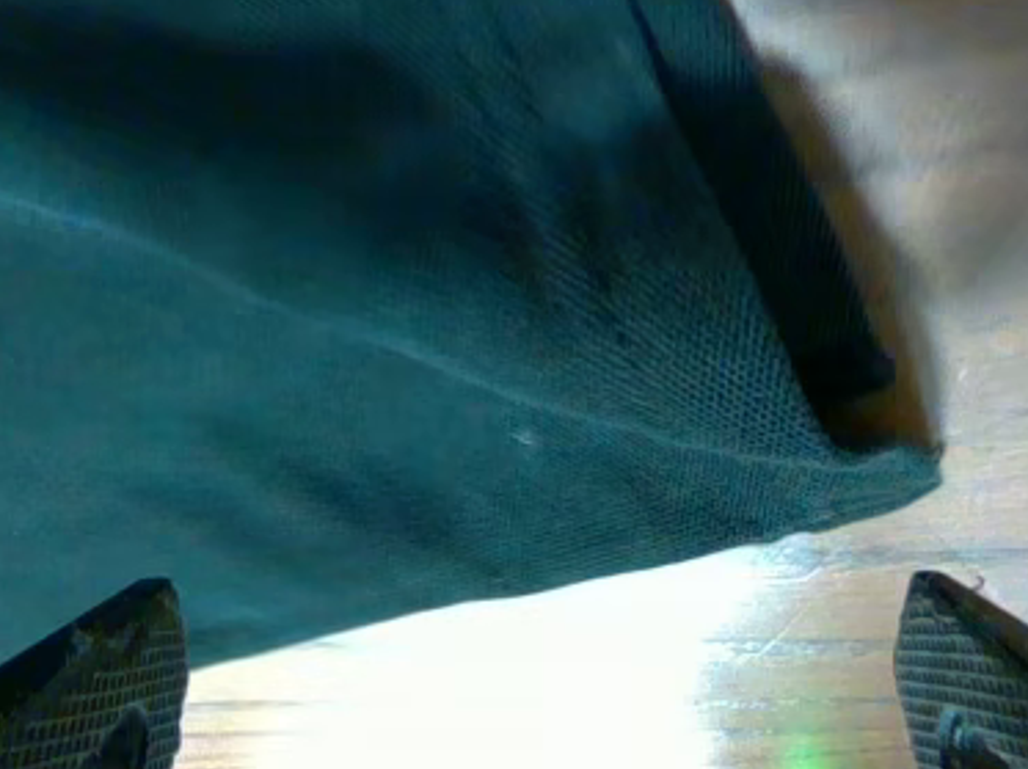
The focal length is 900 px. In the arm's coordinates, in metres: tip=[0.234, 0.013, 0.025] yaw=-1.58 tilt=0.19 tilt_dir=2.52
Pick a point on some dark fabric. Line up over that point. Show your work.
Dark fabric: pixel (216, 271)
Spot straight below the gripper: (565, 421)
Gap right in the picture ≈ -0.047 m
Gap up in the picture ≈ 0.021 m
Picture right, in the arm's axes = (cos(yaw), sin(yaw)) = (cos(-1.58), sin(-1.58)) = (-0.009, -1.000)
Picture up, in the arm's axes = (-sin(yaw), cos(yaw)) = (1.000, -0.009)
Move = gap right × picture right + gap up × picture up = -0.047 × (-0.009, -1.000) + 0.021 × (1.000, -0.009) = (0.021, 0.047) m
Goal = tip + move = (0.234, 0.013) + (0.021, 0.047) = (0.255, 0.060) m
Distance to move = √(0.021² + 0.047²) = 0.051 m
Lined up before moving (within 0.02 m)? 0.051 ≥ 0.02, so no
